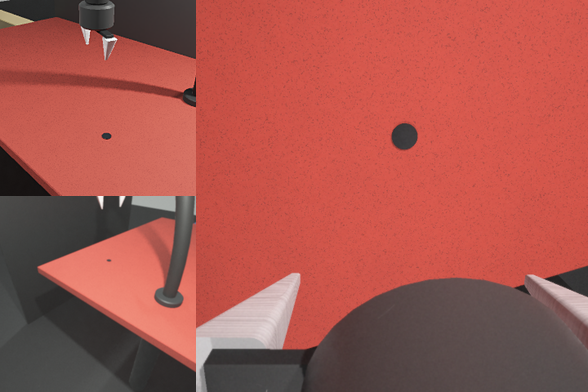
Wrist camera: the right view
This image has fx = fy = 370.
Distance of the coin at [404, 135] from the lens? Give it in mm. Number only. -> 332
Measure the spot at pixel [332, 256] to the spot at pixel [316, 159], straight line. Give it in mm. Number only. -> 99
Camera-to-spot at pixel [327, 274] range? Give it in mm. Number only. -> 368
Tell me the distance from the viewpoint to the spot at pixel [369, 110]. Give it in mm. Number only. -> 326
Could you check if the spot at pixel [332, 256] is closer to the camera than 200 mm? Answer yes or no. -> No
